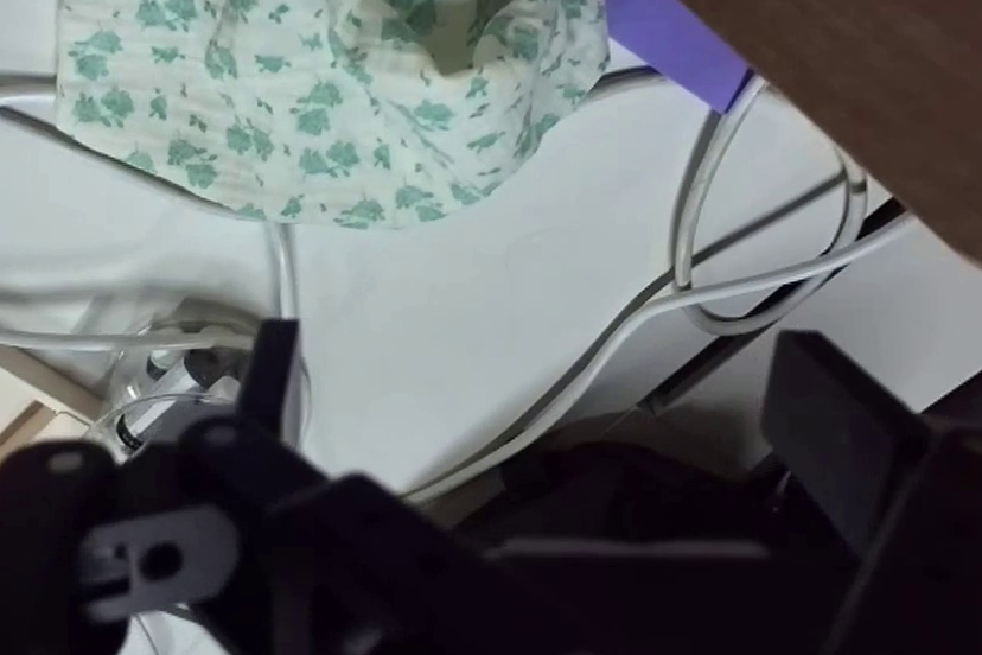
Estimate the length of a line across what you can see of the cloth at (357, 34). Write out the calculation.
True span ≈ 24.1 cm
Endpoints: (57, 34), (606, 34)
Apparent span = 606 - 57 = 549 px
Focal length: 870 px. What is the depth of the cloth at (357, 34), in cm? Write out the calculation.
Depth = focal length * true span / apparent span = 870 * 24.1 / 549 = 38.2 cm
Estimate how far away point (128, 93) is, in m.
0.407
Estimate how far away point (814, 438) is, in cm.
14.5
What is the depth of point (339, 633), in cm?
10.2
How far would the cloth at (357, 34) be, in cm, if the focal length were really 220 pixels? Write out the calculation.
Depth = focal length * true span / apparent span = 220 * 24.1 / 549 = 9.7 cm
